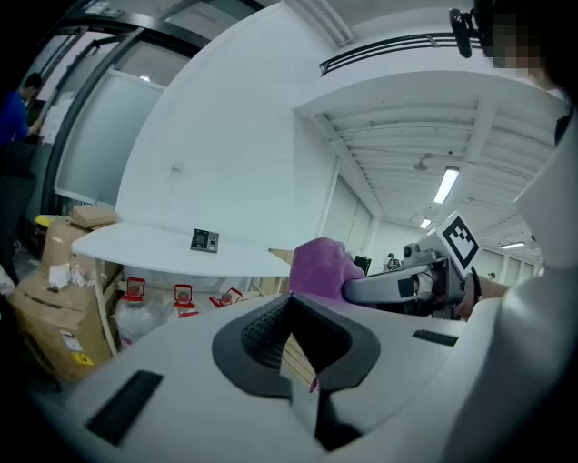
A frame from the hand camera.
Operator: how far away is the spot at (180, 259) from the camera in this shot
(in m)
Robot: The spot at (180, 259) sits about 0.526 metres away.
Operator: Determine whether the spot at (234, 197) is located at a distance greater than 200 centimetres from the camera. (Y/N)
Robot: N
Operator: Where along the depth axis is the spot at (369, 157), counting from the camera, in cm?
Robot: It's 228.2 centimetres away.
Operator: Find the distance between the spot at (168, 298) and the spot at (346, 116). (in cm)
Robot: I get 269.4 centimetres.
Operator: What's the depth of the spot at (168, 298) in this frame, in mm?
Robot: 605 millimetres.
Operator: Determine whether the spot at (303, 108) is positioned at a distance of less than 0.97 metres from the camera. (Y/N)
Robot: N
